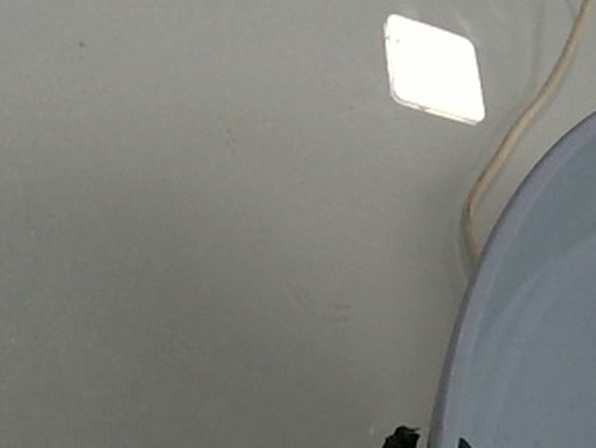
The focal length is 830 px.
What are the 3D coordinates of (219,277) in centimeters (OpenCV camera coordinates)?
(-3.7, 2.6, 39.2)

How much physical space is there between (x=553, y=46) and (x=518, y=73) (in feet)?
0.189

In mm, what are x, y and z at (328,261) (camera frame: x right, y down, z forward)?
(16, 19, 425)

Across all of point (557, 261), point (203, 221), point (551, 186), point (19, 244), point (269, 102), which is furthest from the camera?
point (269, 102)

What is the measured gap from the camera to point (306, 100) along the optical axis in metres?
0.478

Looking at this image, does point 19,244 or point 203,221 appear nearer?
point 19,244

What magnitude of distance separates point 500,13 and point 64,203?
373 millimetres

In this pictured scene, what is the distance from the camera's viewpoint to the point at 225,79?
459mm

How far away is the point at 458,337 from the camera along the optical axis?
0.095 m

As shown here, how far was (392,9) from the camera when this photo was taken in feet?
1.821

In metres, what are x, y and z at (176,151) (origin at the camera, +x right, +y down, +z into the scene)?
(-0.061, -0.036, 0.419)

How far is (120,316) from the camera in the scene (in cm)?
36.0

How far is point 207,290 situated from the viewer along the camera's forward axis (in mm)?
385

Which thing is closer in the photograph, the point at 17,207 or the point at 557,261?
the point at 557,261

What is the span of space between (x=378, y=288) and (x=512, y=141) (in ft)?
0.552

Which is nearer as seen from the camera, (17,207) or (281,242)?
(17,207)

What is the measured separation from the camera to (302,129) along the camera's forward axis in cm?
46.4

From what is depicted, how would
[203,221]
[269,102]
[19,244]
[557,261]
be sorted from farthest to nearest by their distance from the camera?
[269,102] → [203,221] → [19,244] → [557,261]

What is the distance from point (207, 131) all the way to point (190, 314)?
0.353ft

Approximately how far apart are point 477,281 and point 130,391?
27.1 centimetres

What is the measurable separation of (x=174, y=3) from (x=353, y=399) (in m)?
0.244

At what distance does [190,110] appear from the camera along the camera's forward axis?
43.7 centimetres

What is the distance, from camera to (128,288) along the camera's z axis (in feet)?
1.210
